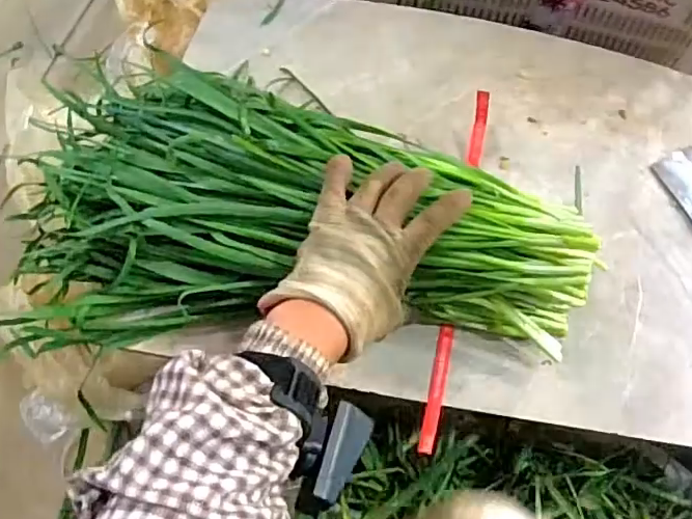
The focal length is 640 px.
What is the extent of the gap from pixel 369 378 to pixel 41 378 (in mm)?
399

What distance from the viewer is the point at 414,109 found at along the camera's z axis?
2.000 ft

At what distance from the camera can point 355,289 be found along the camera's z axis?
16.28 inches

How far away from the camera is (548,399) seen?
492 mm

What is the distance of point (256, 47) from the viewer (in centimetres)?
64.5

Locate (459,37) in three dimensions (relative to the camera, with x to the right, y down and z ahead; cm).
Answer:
(11.5, -24.2, 65.3)

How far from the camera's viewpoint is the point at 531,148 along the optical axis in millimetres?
587

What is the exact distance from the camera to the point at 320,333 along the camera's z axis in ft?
1.31

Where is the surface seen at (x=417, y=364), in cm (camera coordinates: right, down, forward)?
(5.7, 8.4, 50.5)

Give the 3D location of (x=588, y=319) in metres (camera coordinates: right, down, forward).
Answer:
(0.208, 0.047, 0.520)

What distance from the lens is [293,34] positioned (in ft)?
2.14

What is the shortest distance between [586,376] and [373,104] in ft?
1.05

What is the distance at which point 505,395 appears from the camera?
494 millimetres

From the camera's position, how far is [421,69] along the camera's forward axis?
0.63 metres
